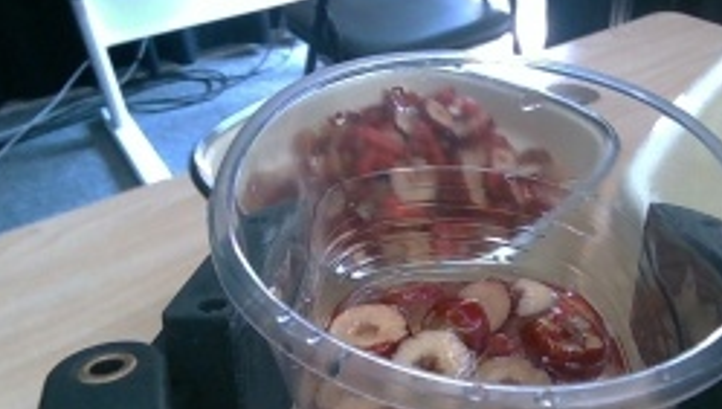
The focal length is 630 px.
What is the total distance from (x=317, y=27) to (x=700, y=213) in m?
1.104

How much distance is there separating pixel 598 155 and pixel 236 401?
75 millimetres

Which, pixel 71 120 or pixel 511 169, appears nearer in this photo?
pixel 511 169

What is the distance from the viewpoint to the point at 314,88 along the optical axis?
10.0cm

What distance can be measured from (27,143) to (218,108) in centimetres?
53.5

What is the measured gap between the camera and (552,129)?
115 mm

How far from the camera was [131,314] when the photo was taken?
36.7 centimetres

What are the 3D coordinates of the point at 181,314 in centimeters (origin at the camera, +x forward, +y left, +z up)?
(7.5, 2.1, -1.3)

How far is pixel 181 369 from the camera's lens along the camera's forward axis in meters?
0.077

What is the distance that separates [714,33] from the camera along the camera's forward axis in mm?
638

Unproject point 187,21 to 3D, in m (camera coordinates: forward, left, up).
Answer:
(1.854, 0.487, 0.515)

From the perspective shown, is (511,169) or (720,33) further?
(720,33)

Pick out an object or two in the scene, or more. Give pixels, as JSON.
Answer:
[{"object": "small clear plastic cup", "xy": [485, 317]}]

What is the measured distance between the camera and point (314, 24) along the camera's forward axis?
1.132 metres

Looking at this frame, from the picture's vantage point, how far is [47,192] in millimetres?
1651

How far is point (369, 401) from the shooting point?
0.063 m

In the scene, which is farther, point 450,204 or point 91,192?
point 91,192

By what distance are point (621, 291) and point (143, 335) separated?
0.976ft
